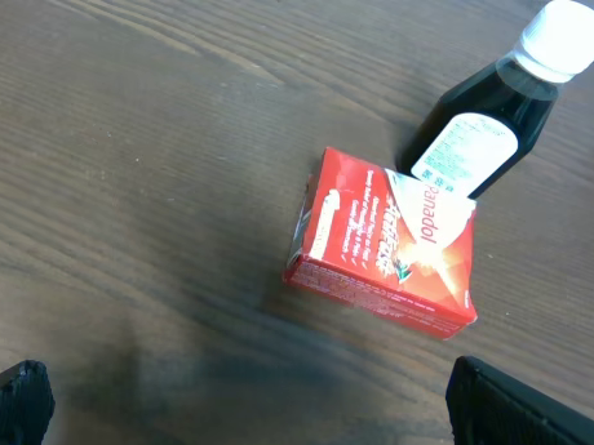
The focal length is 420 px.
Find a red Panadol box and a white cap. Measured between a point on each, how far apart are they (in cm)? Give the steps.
Red Panadol box: pixel (381, 250), depth: about 19.5 cm
White cap: pixel (567, 34), depth: about 17.3 cm
Gap in the image plane: about 11.6 cm
Depth gap = 19.5 - 17.3 = 2.2 cm
Straight-line distance = sqrt(gap in the image plane^2 + depth gap^2) = sqrt(11.6^2 + 2.2^2) = 11.8 cm
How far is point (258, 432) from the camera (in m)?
0.176
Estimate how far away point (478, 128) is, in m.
0.209
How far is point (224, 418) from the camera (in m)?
0.177
